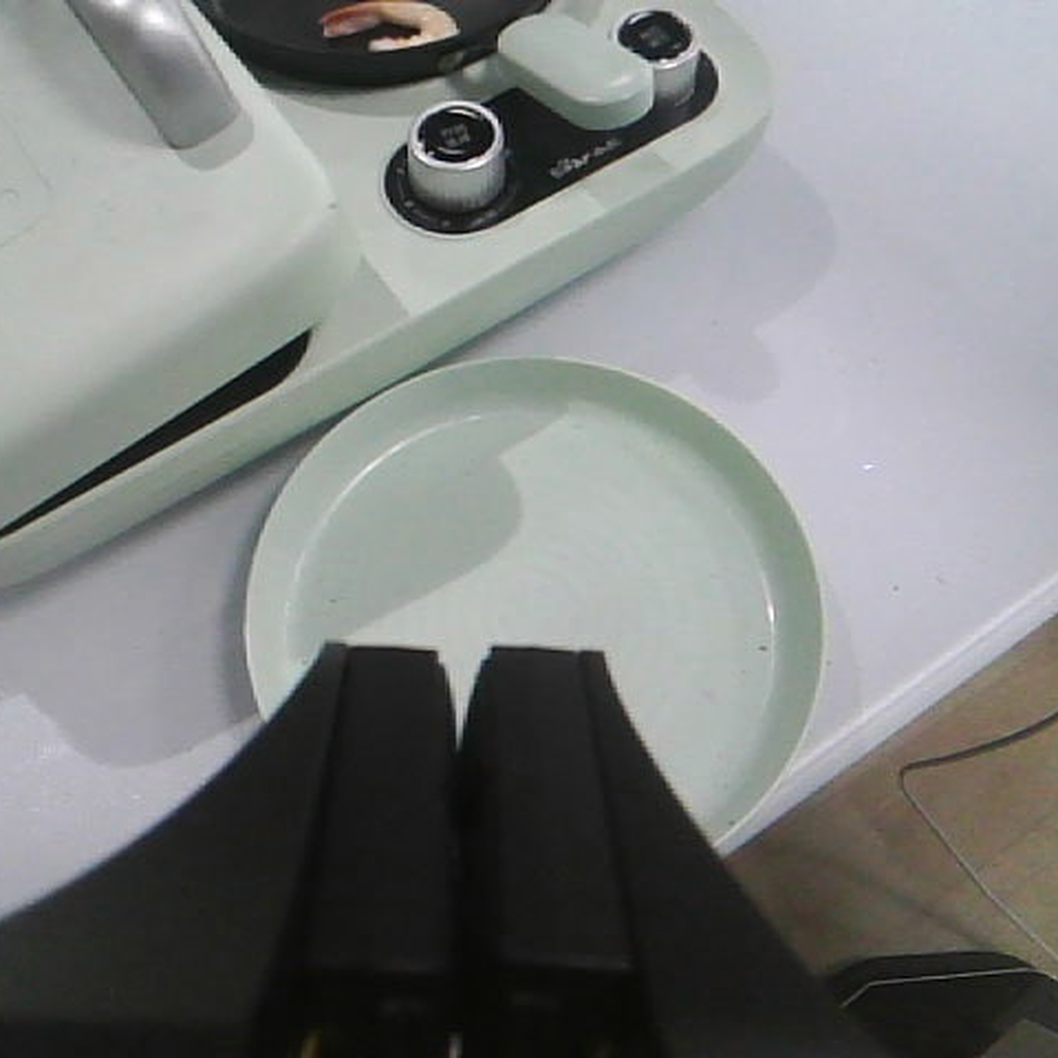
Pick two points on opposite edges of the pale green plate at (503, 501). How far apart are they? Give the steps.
True span: about 18.2 cm
Edge pixels: (281, 495), (821, 649)
Span in pixels = sqrt((821 - 281)^2 + (649 - 495)^2) = 562 px
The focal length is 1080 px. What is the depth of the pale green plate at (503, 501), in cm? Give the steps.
Distance = focal length * true span / span in pixels = 1080 * 18.2 / 562 = 35.0 cm
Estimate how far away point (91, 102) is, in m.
0.319
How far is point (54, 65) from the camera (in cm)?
32.6
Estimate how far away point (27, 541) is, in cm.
32.4
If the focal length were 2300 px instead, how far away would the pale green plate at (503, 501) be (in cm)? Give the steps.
Distance = focal length * true span / span in pixels = 2300 * 18.2 / 562 = 74.5 cm
